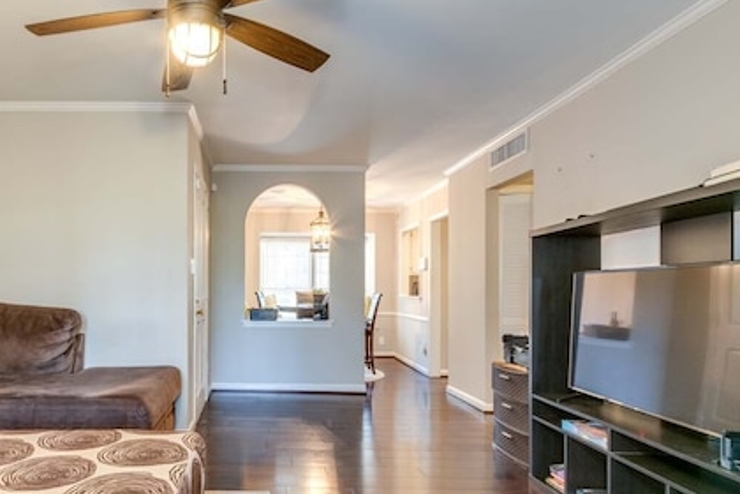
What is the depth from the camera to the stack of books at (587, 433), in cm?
262.9
